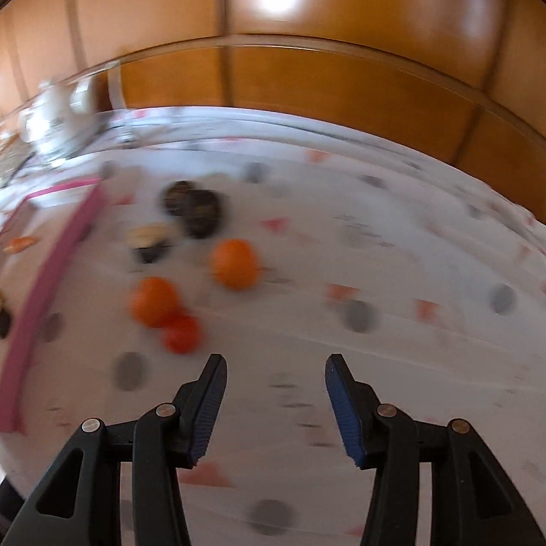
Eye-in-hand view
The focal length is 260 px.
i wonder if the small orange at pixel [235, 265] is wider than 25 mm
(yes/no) Yes.
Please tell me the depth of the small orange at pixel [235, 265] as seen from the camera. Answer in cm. 19.4 cm.
